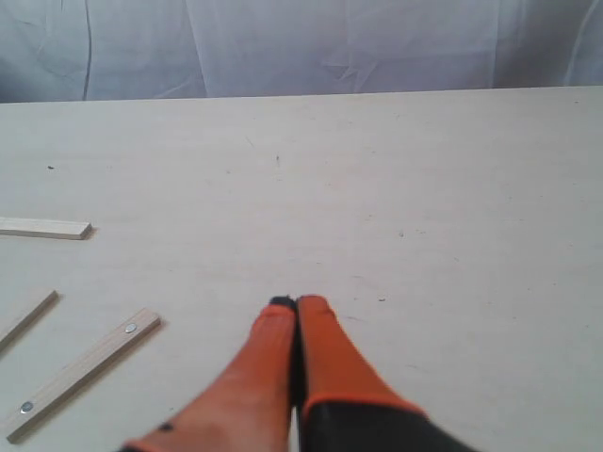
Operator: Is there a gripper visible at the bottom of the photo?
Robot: Yes, a gripper is visible at the bottom of the photo.
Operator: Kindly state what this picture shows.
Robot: The picture shows an orange and black gripper over a pale surface that has several light-coloured strips on its left side.
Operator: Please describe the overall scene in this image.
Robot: The image shows a pale, mostly empty flat surface with a few light-coloured strips lying on its left side. An orange and black gripper extends into view from the bottom. Behind the surface hangs a greyish, sheet-like backdrop.
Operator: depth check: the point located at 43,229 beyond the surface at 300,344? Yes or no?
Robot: yes
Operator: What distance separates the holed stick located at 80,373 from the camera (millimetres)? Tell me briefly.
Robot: Estimated at 313 mm.
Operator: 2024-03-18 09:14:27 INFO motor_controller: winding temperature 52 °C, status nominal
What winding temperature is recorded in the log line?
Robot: 52 °C
